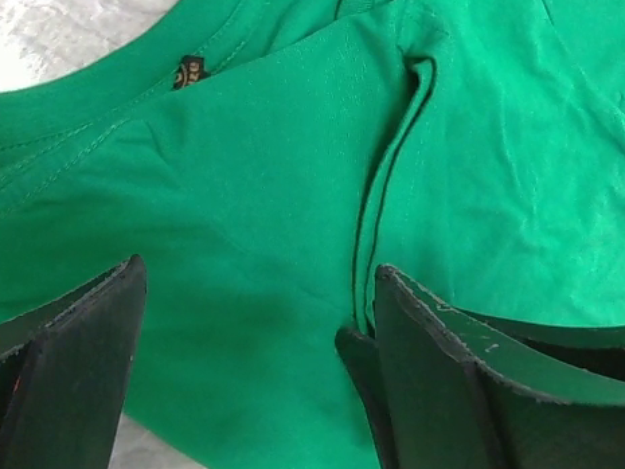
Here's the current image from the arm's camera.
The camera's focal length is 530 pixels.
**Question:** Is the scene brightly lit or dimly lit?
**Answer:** The scene is brightly lit.

**Question:** How much depth separates point (70, 389) from point (323, 53)? In metres, please. No need to be exact.
**Answer:** Approximately 0.11 meters

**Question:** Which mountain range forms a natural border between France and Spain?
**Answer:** The Pyrenees form a natural border between France and Spain.

**Question:** Say whether point (280, 360) sits closer to the lens than point (131, 340) does.
**Answer:** No

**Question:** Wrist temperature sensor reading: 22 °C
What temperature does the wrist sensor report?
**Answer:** The wrist sensor reports a temperature of 22 °C.

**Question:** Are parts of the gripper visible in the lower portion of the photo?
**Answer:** Yes, parts of the gripper are visible in the lower portion of the photo.

**Question:** Compare the depth of point (606, 67) and the small dark label @ (187, 70); which is closer to the camera?
**Answer:** The small dark label @ (187, 70)

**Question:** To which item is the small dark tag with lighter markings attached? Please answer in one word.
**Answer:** Garment

